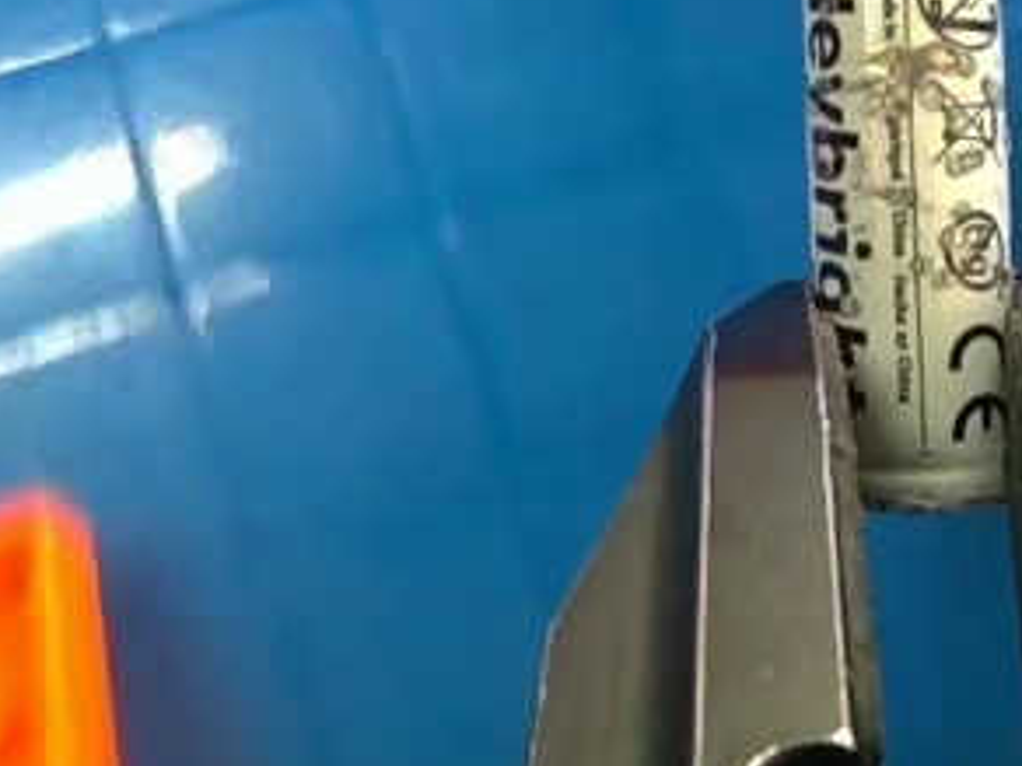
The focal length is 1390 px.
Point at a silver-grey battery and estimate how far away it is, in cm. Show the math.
Position in the image: (908, 155)
Edges: (810, 161), (1010, 156)
Size in pixels = √((1010 − 810)² + (161 − 156)²) = 200 px
Physical size ≈ 1.4 cm
Depth = focal length × physical size / size in pixels = 1390 × 1.4 / 200 = 9.7 cm
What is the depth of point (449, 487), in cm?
12.6
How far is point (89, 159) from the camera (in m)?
0.134
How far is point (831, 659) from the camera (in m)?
0.063
